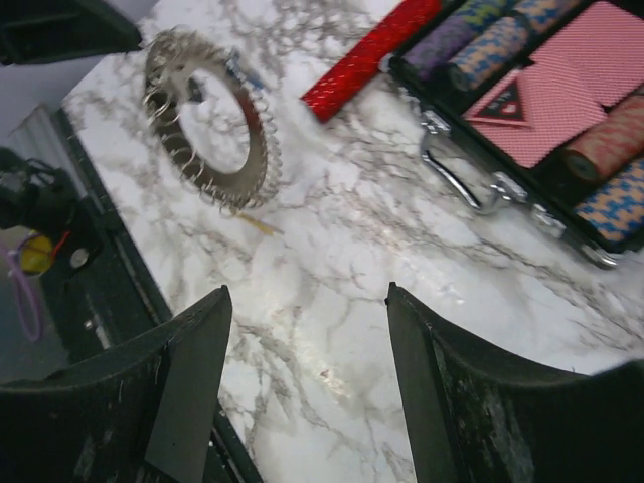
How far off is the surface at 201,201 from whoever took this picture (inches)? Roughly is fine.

Around 20 inches.

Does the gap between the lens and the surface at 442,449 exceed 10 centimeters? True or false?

False.

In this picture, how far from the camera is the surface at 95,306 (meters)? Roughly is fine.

0.51 meters or so.

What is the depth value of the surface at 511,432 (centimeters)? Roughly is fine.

Depth: 5 centimeters.

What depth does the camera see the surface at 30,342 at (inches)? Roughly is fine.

21 inches or so.

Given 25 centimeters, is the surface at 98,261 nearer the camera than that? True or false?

False.

